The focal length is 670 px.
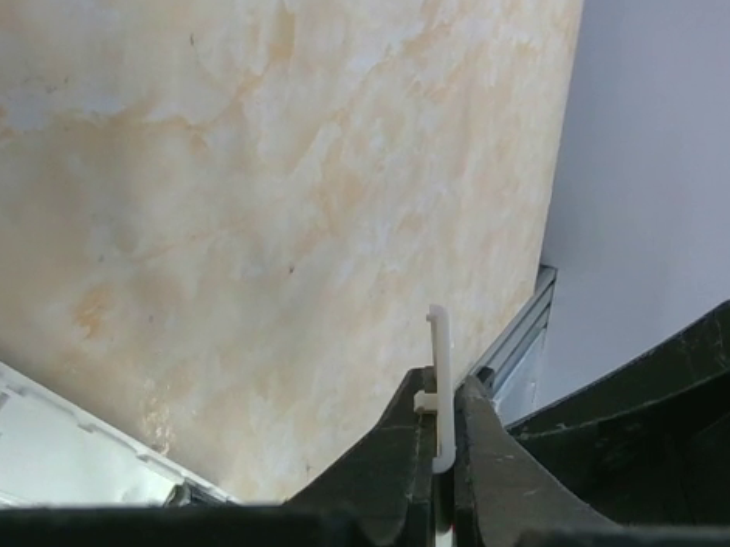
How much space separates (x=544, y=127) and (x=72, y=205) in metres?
0.458

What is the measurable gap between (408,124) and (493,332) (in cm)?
29.6

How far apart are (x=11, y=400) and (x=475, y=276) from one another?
384 mm

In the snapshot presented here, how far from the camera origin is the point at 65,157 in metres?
0.180

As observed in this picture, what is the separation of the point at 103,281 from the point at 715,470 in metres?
0.185

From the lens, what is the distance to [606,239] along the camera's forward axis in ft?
2.313

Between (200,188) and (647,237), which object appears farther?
(647,237)

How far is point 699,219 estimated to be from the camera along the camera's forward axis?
64.4 cm

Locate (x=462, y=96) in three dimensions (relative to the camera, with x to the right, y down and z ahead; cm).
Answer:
(5.8, -10.3, 39.4)

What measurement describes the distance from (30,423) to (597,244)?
2.125ft

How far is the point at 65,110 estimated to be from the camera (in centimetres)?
17.7

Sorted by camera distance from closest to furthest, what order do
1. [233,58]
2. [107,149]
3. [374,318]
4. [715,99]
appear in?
1. [107,149]
2. [233,58]
3. [374,318]
4. [715,99]

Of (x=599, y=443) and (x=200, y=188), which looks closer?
(x=599, y=443)

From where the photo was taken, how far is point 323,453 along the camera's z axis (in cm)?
35.2

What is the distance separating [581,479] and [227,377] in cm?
13.7

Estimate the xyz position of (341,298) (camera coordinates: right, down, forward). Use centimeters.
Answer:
(-1.0, 1.2, 32.7)

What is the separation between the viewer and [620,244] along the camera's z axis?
0.698 metres

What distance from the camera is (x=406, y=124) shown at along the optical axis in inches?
13.42

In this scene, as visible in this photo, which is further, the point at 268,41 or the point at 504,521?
the point at 268,41

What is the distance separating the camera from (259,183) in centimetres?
25.1

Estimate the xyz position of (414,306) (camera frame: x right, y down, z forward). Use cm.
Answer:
(3.1, 2.0, 41.1)

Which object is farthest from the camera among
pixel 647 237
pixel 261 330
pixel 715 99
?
pixel 647 237

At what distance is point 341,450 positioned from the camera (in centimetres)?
37.2
